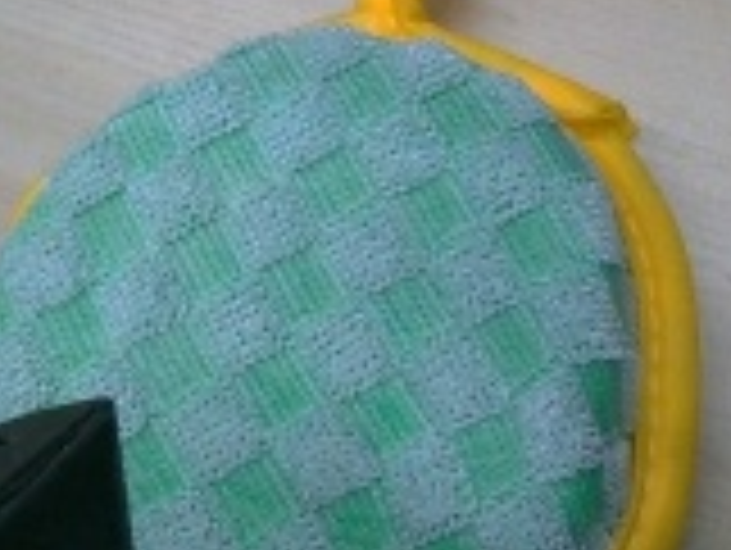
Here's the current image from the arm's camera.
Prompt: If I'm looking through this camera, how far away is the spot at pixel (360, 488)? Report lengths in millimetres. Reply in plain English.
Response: From the lens, the spot at pixel (360, 488) is about 135 millimeters away.

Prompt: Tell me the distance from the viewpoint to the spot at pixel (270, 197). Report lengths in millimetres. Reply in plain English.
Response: By my estimate, the spot at pixel (270, 197) is 156 millimeters from the camera.

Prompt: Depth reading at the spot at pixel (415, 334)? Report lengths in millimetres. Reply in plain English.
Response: The depth of the spot at pixel (415, 334) is 141 millimeters.

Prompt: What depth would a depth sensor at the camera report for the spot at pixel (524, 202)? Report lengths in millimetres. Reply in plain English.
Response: The estimated depth of the spot at pixel (524, 202) from the camera is 144 millimeters.

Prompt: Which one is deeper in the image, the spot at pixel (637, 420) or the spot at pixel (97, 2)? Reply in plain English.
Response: Checking the spot at pixel (97, 2) against the spot at pixel (637, 420), the farther from the camera turns out to be the spot at pixel (97, 2).

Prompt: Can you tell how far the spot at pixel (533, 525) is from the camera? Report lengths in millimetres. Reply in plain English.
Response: The estimated depth of the spot at pixel (533, 525) from the camera is 127 millimeters.

